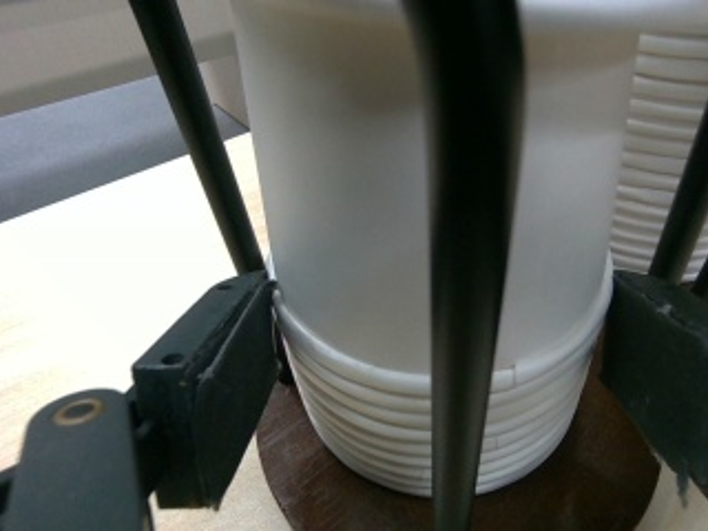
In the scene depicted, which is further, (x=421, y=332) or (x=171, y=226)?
(x=171, y=226)

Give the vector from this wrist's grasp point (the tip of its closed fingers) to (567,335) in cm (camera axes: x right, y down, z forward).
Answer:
(1.1, 0.3, -4.2)

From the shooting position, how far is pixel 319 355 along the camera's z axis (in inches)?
2.97

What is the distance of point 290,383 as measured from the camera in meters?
0.122

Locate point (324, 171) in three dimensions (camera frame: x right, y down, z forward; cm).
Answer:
(-0.3, -1.1, 5.5)

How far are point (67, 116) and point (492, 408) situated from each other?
2262 millimetres

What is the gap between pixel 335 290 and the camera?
66 millimetres

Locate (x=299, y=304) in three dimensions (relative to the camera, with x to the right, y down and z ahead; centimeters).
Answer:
(-0.8, 0.6, 7.5)

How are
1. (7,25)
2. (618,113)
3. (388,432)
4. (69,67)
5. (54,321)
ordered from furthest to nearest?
(69,67)
(7,25)
(54,321)
(388,432)
(618,113)

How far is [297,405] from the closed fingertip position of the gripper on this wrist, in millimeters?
45

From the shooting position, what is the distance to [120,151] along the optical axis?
1.697m

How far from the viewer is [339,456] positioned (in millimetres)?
111

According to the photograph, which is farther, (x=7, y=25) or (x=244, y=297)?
(x=7, y=25)

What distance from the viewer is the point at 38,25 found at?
117.2 centimetres

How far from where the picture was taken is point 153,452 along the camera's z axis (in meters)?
0.063

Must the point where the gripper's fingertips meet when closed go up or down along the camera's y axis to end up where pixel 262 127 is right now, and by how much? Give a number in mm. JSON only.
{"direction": "up", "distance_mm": 25}

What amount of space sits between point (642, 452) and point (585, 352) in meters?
0.052

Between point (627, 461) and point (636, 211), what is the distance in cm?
7.0

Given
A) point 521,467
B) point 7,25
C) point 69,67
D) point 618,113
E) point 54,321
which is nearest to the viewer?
point 618,113

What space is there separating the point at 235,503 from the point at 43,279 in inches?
5.20

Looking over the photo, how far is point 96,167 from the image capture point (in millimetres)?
1634

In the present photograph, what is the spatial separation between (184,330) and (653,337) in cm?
7.4

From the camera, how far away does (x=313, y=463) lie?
114 millimetres

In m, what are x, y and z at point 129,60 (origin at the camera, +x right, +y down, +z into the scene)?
(-0.580, -0.534, 1.308)

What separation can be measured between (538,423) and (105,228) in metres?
0.204

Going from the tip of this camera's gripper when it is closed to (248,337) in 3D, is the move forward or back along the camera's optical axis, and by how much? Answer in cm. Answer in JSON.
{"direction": "back", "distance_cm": 3.0}

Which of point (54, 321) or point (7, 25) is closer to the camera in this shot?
point (54, 321)
